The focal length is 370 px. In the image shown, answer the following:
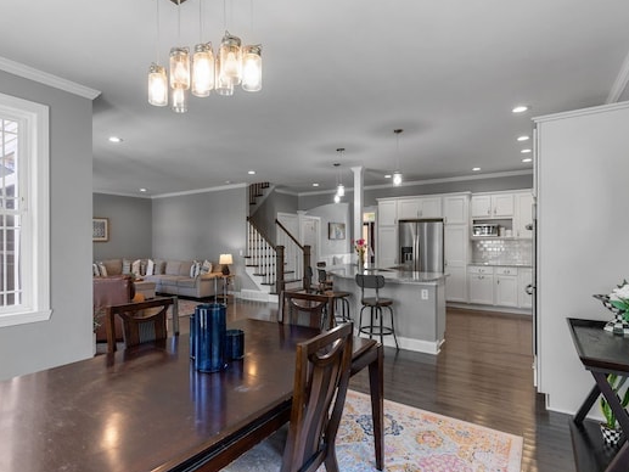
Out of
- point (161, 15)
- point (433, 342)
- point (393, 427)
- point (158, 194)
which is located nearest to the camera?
point (161, 15)

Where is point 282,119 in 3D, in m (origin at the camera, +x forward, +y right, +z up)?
(4.02, -0.35, 1.25)

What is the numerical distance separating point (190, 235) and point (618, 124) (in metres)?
8.52

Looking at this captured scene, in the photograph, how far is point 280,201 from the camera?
9314mm

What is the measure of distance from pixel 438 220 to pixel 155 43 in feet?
20.2

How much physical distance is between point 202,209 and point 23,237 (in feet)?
21.2

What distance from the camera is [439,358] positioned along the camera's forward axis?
427 centimetres

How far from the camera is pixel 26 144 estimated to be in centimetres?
278

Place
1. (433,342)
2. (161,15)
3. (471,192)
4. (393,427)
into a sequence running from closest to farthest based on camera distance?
(161,15) < (393,427) < (433,342) < (471,192)

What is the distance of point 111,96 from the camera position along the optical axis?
3.29m

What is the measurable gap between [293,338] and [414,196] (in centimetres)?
629

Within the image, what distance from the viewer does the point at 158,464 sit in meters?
0.92

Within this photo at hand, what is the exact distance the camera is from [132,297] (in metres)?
4.80

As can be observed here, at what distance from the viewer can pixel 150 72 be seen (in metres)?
1.83

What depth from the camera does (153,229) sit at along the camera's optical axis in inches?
402

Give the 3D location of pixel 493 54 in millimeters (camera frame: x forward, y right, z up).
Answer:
(2753, 1249, 1279)

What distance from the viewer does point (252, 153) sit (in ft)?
18.2

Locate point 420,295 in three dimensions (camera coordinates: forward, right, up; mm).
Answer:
(4608, 1267, -716)

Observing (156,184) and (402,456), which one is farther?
(156,184)

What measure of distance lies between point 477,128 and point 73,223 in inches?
170

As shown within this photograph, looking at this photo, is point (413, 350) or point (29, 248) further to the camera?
point (413, 350)

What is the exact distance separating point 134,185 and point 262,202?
9.76 feet

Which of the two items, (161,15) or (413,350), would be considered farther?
(413,350)
